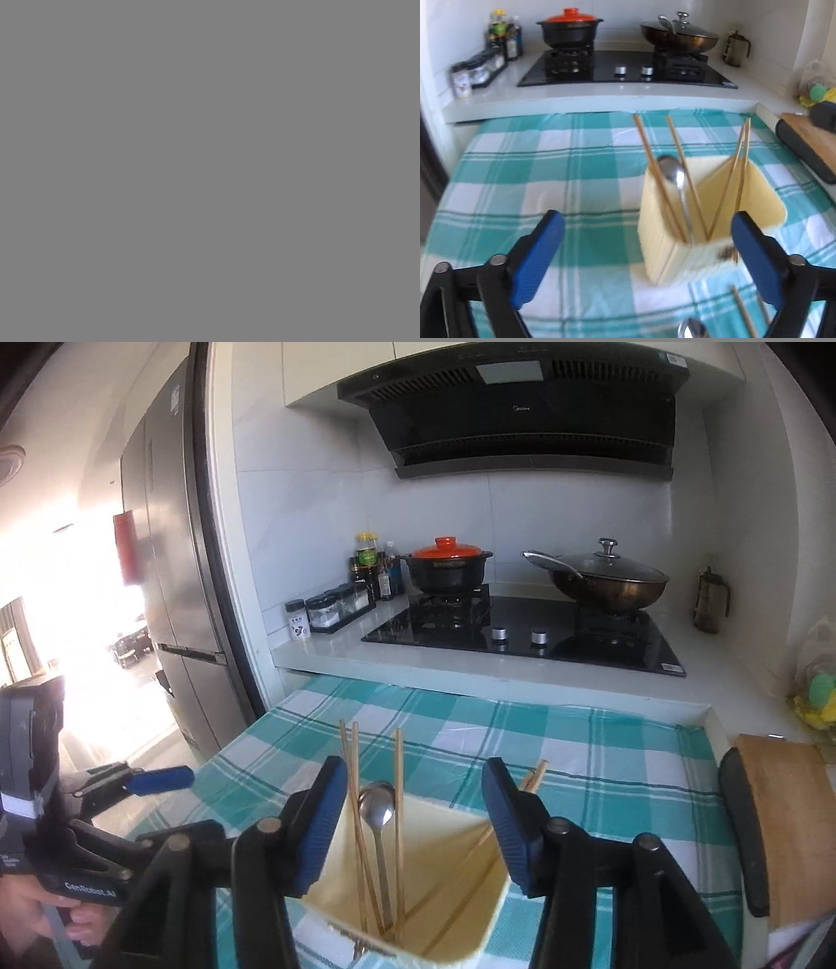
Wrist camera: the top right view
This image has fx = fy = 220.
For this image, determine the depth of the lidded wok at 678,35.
25.0 in
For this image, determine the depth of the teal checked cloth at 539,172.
16.8 in
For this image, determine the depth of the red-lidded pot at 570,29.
24.9 in
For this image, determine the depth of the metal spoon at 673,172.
10.8 in
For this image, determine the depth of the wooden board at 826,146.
16.7 in
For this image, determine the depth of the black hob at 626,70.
28.5 in
